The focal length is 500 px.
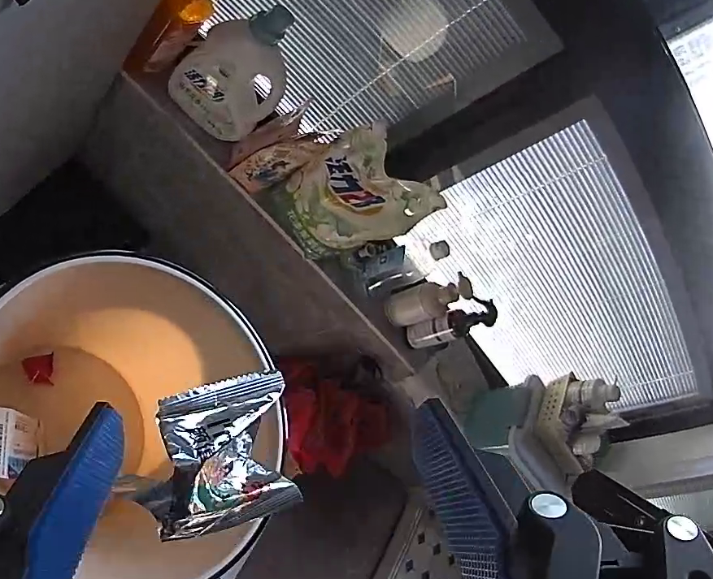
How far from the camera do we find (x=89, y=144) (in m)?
0.837

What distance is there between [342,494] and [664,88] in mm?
1145

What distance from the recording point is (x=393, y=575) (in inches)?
50.04

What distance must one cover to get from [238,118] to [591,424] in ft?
2.968

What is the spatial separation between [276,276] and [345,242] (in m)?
0.181

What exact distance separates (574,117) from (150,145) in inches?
27.25

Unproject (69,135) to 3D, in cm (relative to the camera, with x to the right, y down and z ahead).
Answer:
(-49.0, -27.3, 73.6)

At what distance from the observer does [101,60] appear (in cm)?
57.2

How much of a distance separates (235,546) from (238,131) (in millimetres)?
643

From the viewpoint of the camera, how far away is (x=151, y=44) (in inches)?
25.55

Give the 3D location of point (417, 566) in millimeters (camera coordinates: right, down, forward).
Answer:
(217, 833, 1348)

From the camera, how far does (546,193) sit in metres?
0.758

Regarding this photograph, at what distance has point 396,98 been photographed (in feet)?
2.422

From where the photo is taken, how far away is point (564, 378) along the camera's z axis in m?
1.007

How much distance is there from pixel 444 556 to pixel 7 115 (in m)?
1.622

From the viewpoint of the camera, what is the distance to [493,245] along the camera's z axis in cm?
87.3

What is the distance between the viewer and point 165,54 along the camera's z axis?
682mm

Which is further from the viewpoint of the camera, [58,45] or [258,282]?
[258,282]

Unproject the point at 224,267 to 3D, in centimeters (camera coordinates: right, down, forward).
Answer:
(-26.2, -4.4, 97.6)

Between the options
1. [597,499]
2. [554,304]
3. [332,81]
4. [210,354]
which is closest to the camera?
[597,499]

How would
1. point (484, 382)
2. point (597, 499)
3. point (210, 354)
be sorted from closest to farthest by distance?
point (597, 499) → point (210, 354) → point (484, 382)

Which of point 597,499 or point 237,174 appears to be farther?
point 237,174
